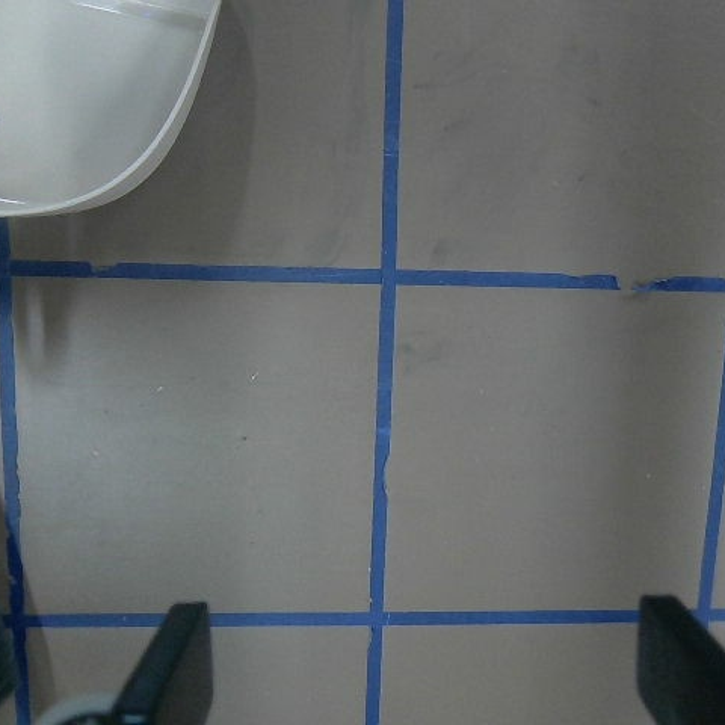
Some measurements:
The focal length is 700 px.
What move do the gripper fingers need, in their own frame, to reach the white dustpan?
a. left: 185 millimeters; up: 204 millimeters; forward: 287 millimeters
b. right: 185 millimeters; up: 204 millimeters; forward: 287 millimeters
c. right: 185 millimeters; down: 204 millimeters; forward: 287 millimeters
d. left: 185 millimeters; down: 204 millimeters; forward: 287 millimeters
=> a
